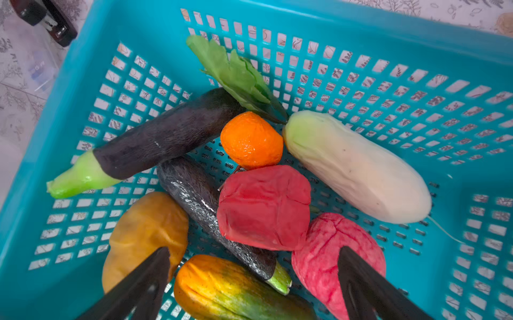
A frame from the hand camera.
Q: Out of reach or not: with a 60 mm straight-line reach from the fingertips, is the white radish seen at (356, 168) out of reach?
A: yes
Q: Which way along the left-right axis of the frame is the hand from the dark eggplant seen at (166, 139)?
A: right
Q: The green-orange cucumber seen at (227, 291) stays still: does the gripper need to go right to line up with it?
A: no
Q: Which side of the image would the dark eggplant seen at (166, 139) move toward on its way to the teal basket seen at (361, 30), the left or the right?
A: right
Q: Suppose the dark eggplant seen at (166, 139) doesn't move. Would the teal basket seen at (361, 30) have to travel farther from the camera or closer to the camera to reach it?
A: farther
